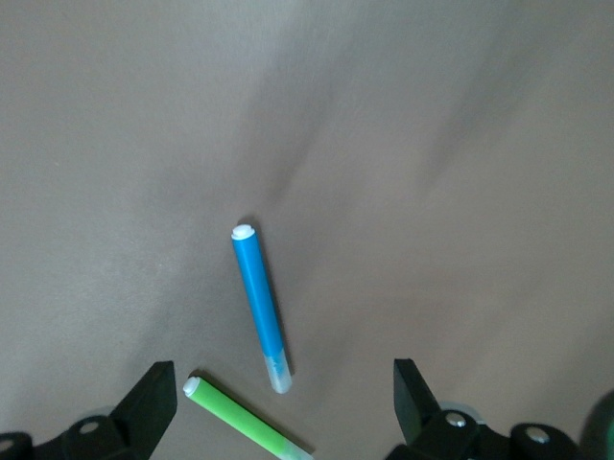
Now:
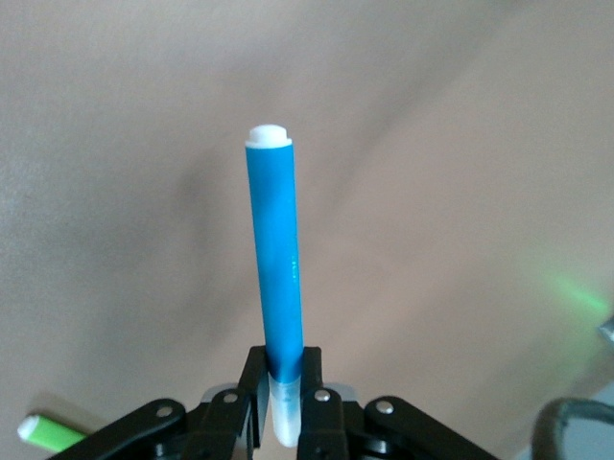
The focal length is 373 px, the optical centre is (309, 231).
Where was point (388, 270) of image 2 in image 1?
[549, 195]
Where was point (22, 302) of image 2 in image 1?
[182, 247]
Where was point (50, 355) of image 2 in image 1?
[207, 307]
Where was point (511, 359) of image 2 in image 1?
out of view
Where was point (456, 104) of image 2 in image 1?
out of view
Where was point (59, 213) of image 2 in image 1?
[210, 149]
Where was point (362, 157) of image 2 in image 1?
[498, 52]
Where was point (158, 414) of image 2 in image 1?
on the gripper
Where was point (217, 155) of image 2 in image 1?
[346, 70]
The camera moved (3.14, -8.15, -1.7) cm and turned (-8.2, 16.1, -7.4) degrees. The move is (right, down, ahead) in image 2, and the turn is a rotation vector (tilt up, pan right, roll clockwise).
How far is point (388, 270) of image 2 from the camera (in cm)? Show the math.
In image 1: (549, 195)
Lens distortion: small
Without the rotation = (549, 195) rotated by (8.2, -16.1, 7.4) degrees = (429, 170)
Shift in y = 170 - 270 = -100 px
Pixels from centre = 170 - 231 = -61 px
Depth = (focal length * move down - pixels from centre * move ahead) / shift = (373 * (-8.15) - (-61) * (-1.7)) / (-100) = (-3039.95 - 103.7) / (-100) = -3143.65 / (-100) = 31.4 cm
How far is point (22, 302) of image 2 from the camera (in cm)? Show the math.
In image 1: (182, 247)
Lens distortion: small
Without the rotation = (182, 247) rotated by (8.2, -16.1, 7.4) degrees = (50, 165)
Shift in y = 165 - 302 = -137 px
Pixels from centre = 165 - 231 = -66 px
Depth = (focal length * move down - pixels from centre * move ahead) / shift = (373 * (-8.15) - (-66) * (-1.7)) / (-137) = (-3039.95 - 112.2) / (-137) = -3152.15 / (-137) = 23.0 cm
